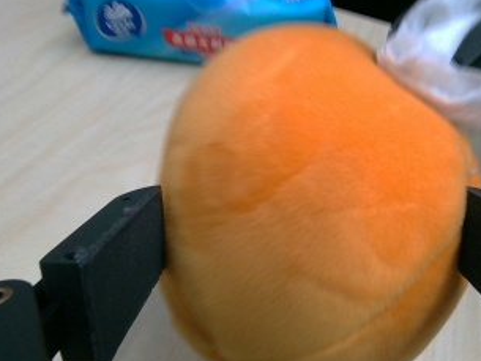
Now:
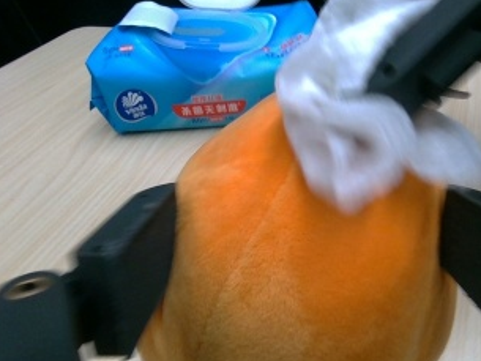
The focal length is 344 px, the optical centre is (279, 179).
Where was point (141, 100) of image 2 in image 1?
[127, 14]
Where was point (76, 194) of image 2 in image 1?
[37, 104]
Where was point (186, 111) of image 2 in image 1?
[177, 38]
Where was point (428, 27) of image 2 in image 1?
moved
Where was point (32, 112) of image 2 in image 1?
out of view
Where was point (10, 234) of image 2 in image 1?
out of view
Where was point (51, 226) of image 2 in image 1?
[4, 132]
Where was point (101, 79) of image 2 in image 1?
out of view
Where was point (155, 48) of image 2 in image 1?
out of view
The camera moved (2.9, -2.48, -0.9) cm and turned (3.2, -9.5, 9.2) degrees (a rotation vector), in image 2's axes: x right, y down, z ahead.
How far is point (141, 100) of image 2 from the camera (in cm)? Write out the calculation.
In image 1: (127, 14)
Lens distortion: small
Corrected for the turn = (127, 14) rotated by (-3.2, 9.5, -9.2) degrees = (173, 66)
Shift in y = 66 - 100 = -34 px
Pixels from centre = 66 - 179 = -113 px
Depth = (focal length * move down - pixels from centre * move ahead) / shift = (344 * (-2.48) - (-113) * (-0.9)) / (-34) = (-853.12 - 101.7) / (-34) = -954.82 / (-34) = 28.1 cm
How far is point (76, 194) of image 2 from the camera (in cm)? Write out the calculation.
In image 1: (37, 104)
Lens distortion: small
Corrected for the turn = (37, 104) rotated by (-3.2, 9.5, -9.2) degrees = (109, 161)
Shift in x = 109 - 76 = 33 px
Pixels from centre = 109 - 279 = -170 px
Depth = (focal length * move right - pixels from centre * move ahead) / shift = (344 * 2.9 - (-170) * (-0.9)) / 33 = (997.6 - 153) / 33 = 844.6 / 33 = 25.6 cm
